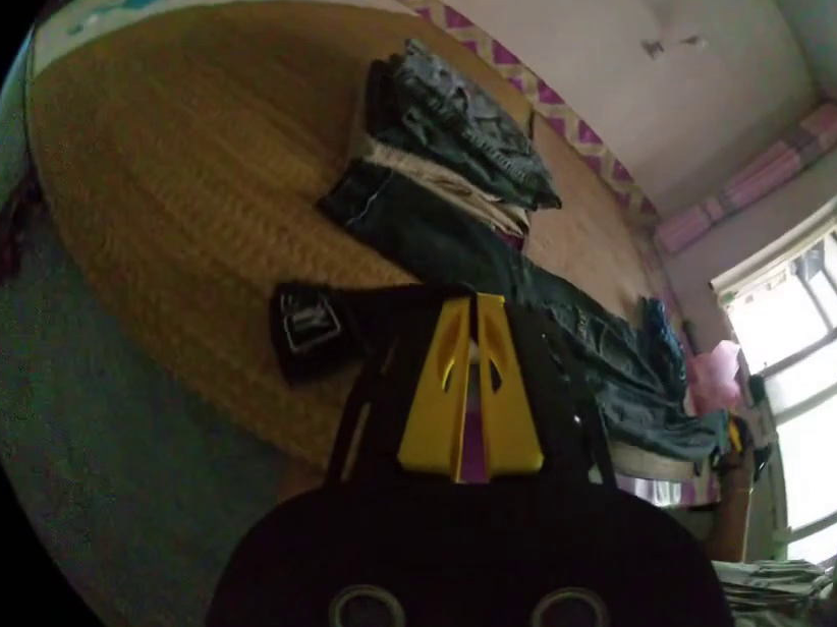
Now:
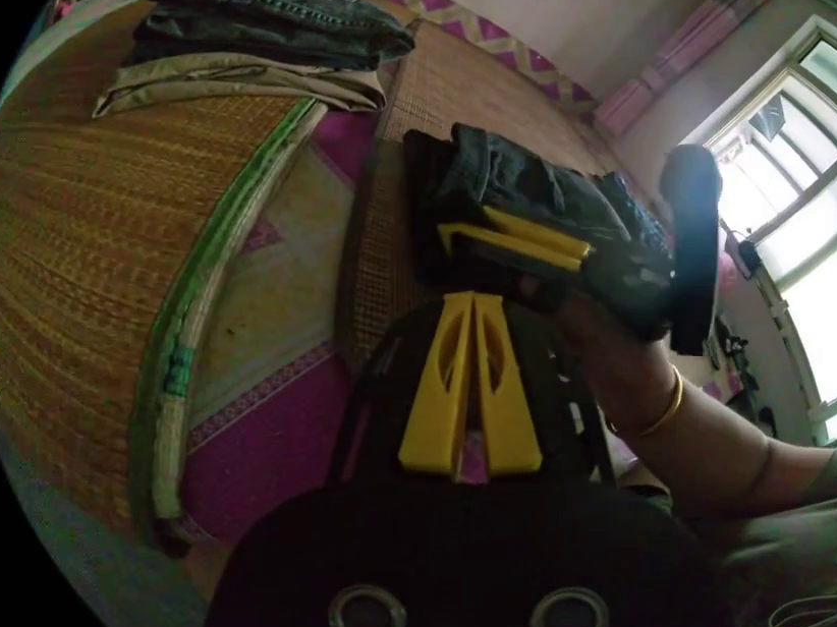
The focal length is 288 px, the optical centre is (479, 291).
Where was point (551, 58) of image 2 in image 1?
[631, 170]
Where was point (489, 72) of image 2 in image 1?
[581, 182]
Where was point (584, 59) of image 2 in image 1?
[660, 177]
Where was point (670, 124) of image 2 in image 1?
[720, 254]
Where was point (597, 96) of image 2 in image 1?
[661, 212]
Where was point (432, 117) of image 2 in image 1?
[545, 240]
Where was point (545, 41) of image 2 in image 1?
[630, 154]
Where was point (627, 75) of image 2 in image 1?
[693, 198]
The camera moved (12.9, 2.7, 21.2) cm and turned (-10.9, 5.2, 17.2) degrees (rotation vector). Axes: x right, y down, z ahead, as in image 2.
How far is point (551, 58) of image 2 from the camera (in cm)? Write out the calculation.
Same point in image 1: (631, 170)
Lens distortion: too large to triangulate
Estimated depth: about 150.8 cm
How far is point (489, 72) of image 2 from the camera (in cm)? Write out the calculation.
Same point in image 1: (581, 182)
Lens distortion: too large to triangulate
Estimated depth: about 99.2 cm
